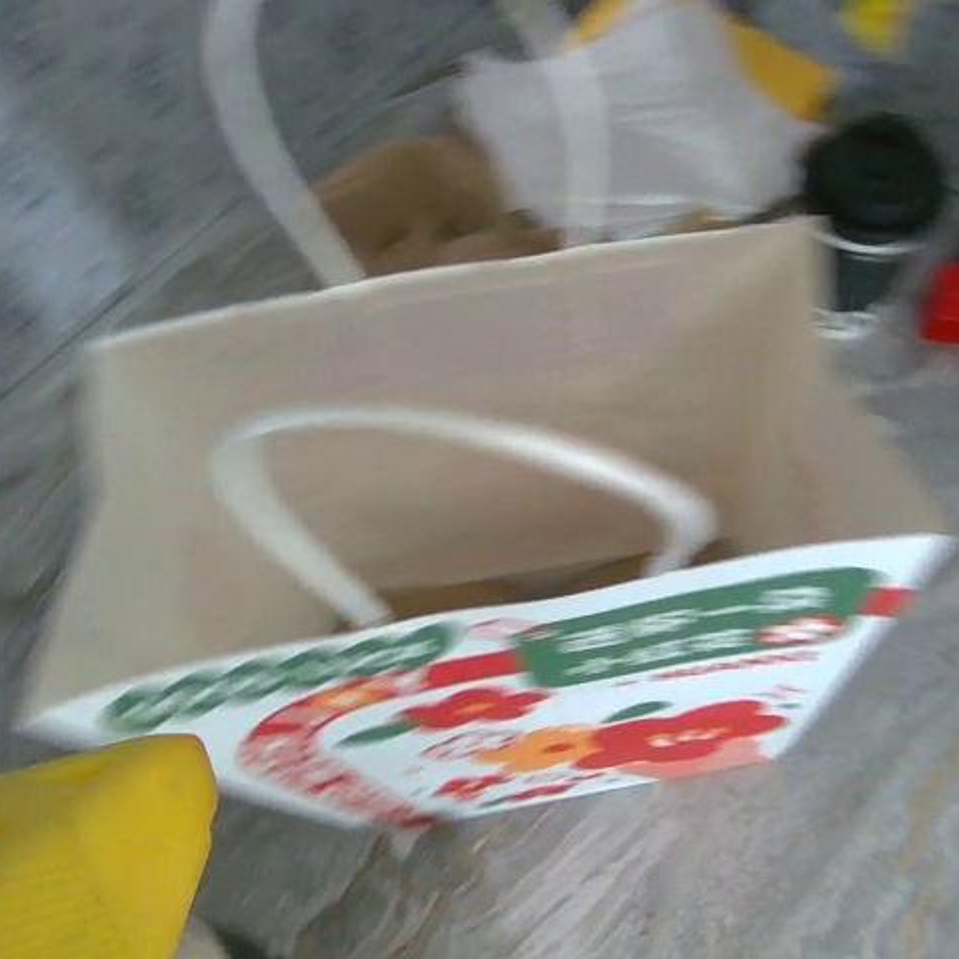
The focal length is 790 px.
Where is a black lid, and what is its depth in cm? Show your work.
Location: (874, 178)
Opposite edges: (806, 177), (942, 177)
Size in the image = 942 − 806 = 136 px
Actual size ≈ 7.5 cm
Distance from the camera = focal length × actual size / size in the image = 790 × 7.5 / 136 = 43.6 cm
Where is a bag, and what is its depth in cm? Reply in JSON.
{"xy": [688, 678], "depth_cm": 25.4}
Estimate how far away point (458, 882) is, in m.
0.388
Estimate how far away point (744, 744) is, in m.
0.353
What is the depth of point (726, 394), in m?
0.293
